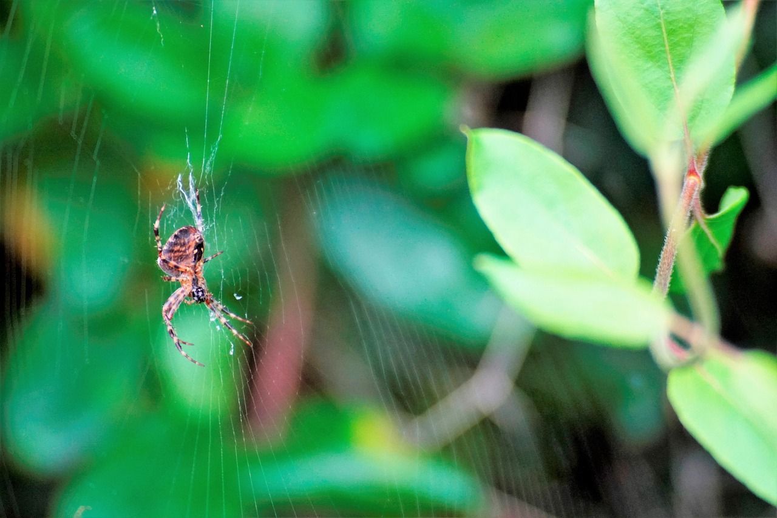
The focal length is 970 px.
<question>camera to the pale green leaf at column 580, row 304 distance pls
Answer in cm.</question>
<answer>I'd estimate 15.4 cm.</answer>
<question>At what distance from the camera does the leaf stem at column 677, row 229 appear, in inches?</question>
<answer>It's about 6.6 in away.</answer>
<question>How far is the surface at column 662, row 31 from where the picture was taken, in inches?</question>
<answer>It's 6.9 in away.</answer>
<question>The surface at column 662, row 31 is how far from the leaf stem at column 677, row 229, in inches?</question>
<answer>It comes to 1.4 in.</answer>
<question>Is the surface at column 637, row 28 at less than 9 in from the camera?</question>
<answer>Yes.</answer>
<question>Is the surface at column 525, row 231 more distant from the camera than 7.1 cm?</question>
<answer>Yes.</answer>
